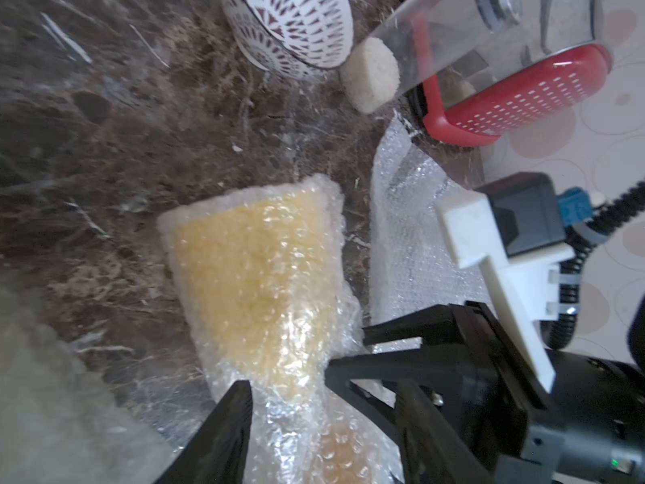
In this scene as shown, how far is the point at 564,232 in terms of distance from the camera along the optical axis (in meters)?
0.117

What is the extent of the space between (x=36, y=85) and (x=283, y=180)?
0.151 metres

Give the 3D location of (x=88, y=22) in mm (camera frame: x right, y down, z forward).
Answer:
(-137, -120, 158)

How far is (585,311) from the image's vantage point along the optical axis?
1.721ft

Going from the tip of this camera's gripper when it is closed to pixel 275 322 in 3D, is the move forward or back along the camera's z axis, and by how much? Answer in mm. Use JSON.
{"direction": "forward", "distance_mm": 49}

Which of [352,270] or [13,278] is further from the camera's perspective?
[352,270]

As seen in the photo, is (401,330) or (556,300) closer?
(556,300)

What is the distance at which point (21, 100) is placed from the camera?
5.40 inches

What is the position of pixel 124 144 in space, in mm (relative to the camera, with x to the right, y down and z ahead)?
(-119, -55, 163)

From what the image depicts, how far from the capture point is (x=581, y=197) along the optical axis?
0.121 meters

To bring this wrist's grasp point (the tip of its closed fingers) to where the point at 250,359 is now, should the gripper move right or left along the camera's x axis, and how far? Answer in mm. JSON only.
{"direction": "left", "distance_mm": 38}

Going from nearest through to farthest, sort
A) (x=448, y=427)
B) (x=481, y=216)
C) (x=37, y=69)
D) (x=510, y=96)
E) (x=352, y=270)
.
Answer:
(x=448, y=427) → (x=481, y=216) → (x=37, y=69) → (x=352, y=270) → (x=510, y=96)

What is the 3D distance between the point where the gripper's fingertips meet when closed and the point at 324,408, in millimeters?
87

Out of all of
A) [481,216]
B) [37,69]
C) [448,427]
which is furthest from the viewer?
[37,69]

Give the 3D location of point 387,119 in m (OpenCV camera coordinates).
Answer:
(0.084, -0.148, 0.350)

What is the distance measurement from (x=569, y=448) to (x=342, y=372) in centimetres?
10.7

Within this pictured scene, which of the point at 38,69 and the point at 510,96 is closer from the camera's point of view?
the point at 38,69

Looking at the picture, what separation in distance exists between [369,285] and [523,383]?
0.172 metres

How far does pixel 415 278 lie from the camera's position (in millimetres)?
341

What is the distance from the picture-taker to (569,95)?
1.196 ft

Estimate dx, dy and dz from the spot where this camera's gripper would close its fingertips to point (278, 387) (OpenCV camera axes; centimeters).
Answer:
(-2.4, 2.3, 5.1)

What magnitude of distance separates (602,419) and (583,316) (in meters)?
0.561

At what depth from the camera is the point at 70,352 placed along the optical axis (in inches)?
5.43

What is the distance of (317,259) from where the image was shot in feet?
0.498

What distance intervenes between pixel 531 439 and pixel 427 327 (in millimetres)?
71

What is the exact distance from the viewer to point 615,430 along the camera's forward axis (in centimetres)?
12.0

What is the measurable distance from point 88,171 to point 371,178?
249 millimetres
